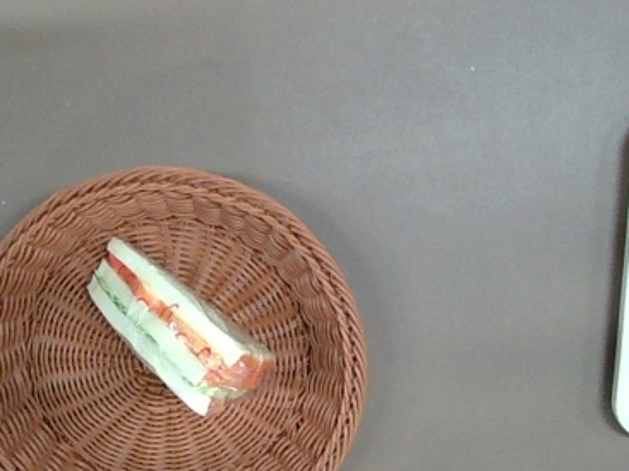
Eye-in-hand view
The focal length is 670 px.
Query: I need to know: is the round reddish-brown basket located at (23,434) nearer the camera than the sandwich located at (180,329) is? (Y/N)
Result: N
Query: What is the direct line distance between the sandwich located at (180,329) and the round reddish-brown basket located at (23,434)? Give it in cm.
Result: It comes to 18.0 centimeters.
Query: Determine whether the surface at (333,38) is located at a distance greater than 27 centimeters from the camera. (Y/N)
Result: Y
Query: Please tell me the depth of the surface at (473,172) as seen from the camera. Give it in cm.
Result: The surface at (473,172) sits about 54.2 centimeters away.
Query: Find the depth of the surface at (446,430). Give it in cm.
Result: It's about 55.6 centimeters away.
